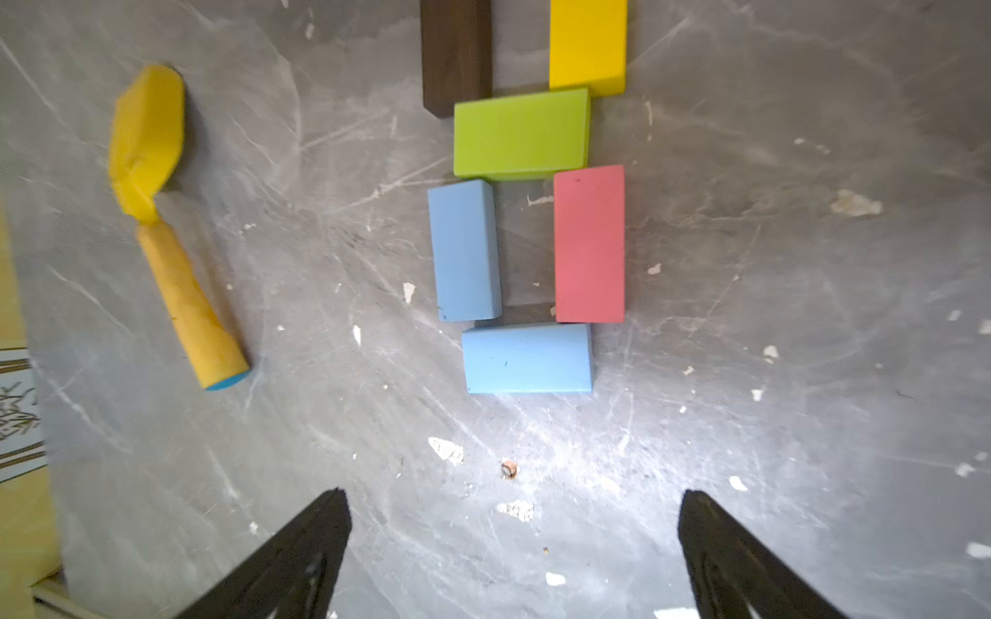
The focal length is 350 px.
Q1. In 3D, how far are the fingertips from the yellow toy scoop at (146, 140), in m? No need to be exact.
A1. 0.27 meters

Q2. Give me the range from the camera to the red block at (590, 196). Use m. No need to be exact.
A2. 0.14 meters

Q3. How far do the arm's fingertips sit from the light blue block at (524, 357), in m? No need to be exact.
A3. 0.07 meters

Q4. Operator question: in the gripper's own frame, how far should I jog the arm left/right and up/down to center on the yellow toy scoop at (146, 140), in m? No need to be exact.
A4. Left 0.21 meters, up 0.08 meters

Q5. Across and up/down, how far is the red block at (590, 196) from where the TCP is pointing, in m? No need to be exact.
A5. Right 0.03 meters, up 0.06 meters

